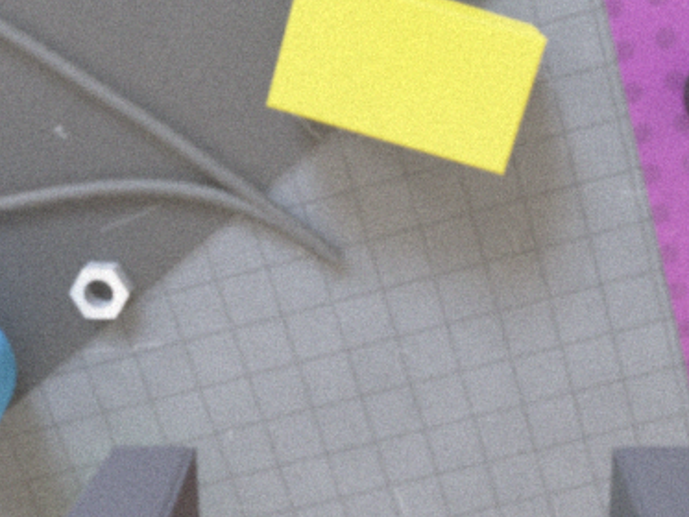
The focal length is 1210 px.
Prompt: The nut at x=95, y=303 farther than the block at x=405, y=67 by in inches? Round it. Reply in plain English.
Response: 3in.

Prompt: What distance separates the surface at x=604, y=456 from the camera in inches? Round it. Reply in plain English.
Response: Roughly 19in from the viewpoint.

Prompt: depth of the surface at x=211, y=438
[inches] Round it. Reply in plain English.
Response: I'd say 20in.

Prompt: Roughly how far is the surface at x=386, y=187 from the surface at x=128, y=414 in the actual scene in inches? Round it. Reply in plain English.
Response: Just about 6in.

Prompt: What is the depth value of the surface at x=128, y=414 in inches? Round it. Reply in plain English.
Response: 20in from the camera.

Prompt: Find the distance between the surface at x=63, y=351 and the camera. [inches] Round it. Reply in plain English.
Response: Looks like 19in.

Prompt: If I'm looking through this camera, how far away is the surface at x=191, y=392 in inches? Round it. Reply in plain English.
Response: It's 19in away.

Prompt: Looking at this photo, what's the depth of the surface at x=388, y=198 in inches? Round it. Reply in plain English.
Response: 18in, roughly.

